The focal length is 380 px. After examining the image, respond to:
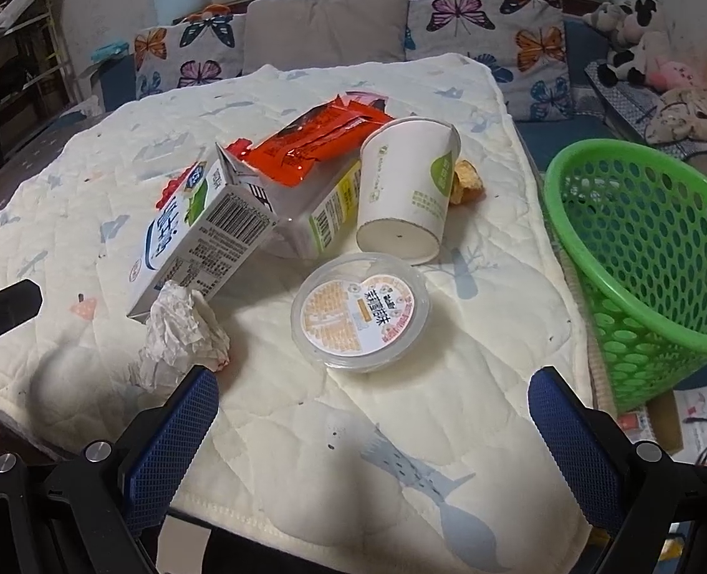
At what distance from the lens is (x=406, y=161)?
228 millimetres

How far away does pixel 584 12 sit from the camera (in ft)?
3.212

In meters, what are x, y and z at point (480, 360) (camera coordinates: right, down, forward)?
(0.068, 0.040, 0.198)

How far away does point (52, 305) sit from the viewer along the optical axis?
0.873ft

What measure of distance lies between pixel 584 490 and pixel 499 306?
0.517 feet

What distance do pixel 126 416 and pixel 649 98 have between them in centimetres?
133.4

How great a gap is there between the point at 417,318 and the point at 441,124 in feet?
0.455

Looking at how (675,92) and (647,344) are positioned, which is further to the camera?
(675,92)

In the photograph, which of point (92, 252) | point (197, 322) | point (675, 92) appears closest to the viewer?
point (197, 322)

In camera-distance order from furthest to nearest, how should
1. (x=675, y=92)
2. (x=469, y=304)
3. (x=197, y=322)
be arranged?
(x=675, y=92), (x=469, y=304), (x=197, y=322)

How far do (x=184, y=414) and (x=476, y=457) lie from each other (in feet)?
0.439

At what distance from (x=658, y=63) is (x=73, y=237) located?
4.820 feet

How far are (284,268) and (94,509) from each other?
22.0 cm

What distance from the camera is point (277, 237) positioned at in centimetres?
24.8

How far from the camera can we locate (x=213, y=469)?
0.169 m

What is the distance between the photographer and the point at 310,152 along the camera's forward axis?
266mm

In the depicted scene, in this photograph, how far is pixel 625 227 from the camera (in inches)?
15.23

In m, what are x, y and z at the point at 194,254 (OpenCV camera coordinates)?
(-0.088, -0.017, 0.199)

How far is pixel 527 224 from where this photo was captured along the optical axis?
0.877 ft

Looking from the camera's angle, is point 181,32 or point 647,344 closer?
point 647,344

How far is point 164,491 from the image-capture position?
0.242ft

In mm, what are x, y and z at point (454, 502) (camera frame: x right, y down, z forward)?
(44, 99, 151)

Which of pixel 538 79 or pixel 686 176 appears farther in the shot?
pixel 538 79
